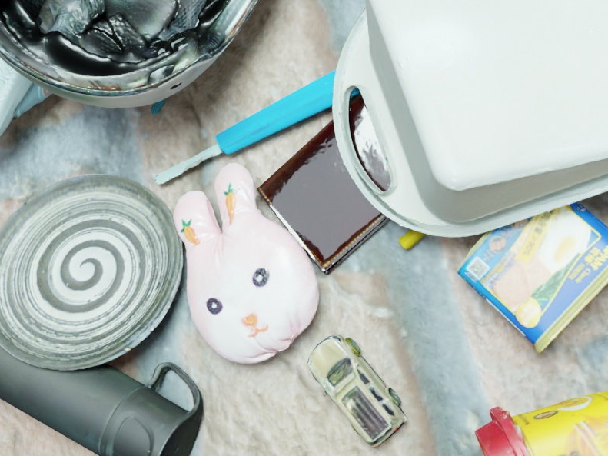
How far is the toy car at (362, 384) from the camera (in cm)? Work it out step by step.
Edges: (320, 342), (393, 433)
Physical size ≈ 9.1 cm
Size in pixels = √((393 - 320)² + (433 - 342)²) = 117 px
Focal length ≈ 710 px
Depth = focal length × physical size / size in pixels = 710 × 9.1 / 117 = 55.2 cm
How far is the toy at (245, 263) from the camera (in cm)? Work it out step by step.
Edges: (183, 194), (289, 346)
Physical size ≈ 15.3 cm
Size in pixels = √((289 - 183)² + (346 - 194)²) = 185 px
Depth = focal length × physical size / size in pixels = 710 × 15.3 / 185 = 58.7 cm
